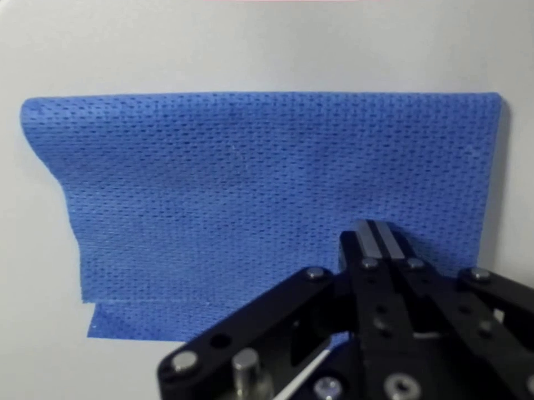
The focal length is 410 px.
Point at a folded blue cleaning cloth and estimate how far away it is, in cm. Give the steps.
Pixel: (223, 206)
Opposite edges: (70, 220), (484, 209)
Span in pixels = sqrt((484 - 70)^2 + (220 - 209)^2) = 414 px
True span: about 18.5 cm
Distance from the camera = focal length * true span / span in pixels = 410 * 18.5 / 414 = 18.3 cm
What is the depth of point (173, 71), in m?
0.170
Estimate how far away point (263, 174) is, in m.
0.171
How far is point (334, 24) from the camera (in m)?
0.158
